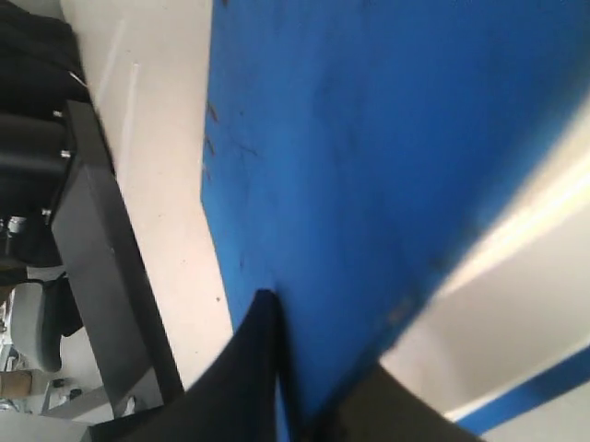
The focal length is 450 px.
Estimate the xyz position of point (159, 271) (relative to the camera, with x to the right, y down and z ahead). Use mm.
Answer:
(-98, 51, 333)

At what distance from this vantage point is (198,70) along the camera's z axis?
330mm

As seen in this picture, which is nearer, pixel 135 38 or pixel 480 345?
pixel 480 345

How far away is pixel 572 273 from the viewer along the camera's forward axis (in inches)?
4.93

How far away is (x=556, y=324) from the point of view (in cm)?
12.6

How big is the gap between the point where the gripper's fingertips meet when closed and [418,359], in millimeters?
62

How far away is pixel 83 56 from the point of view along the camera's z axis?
61.1 centimetres

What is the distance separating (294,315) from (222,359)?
0.02 meters

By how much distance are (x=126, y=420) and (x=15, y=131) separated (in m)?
0.28

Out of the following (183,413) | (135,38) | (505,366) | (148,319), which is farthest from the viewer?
(135,38)

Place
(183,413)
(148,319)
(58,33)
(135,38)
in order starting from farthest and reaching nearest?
(58,33) > (135,38) > (148,319) > (183,413)

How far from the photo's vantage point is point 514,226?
140 mm

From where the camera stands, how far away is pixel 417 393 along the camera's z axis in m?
0.16

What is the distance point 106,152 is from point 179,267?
0.22m

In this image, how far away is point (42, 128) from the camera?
453 millimetres

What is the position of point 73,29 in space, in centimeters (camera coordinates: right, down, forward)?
(-32.8, -25.6, 68.3)

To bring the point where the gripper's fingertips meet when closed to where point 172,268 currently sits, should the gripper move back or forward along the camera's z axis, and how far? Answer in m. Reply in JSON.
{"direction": "forward", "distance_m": 0.197}

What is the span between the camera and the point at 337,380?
0.07m

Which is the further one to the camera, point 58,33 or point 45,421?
point 58,33

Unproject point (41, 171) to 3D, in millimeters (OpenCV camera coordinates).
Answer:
(-244, -29, 444)

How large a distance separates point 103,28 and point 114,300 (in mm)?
334

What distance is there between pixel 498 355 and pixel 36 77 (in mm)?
556

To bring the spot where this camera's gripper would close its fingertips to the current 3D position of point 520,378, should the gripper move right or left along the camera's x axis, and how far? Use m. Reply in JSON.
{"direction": "right", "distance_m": 0.066}

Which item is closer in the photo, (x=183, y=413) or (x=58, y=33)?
(x=183, y=413)

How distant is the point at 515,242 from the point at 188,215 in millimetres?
220

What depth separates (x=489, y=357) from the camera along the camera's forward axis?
0.456ft

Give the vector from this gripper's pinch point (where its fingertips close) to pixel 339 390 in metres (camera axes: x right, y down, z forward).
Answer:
(0.008, -0.002, -0.048)
